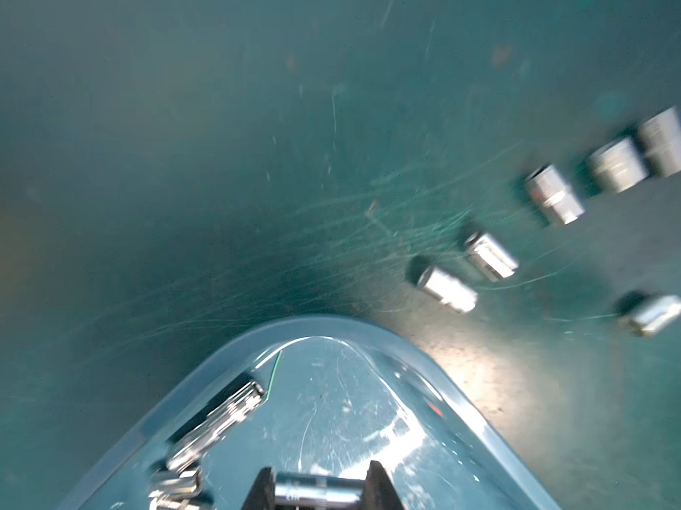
The real width of the outer socket located at (553, 196) is roughly 16 mm.
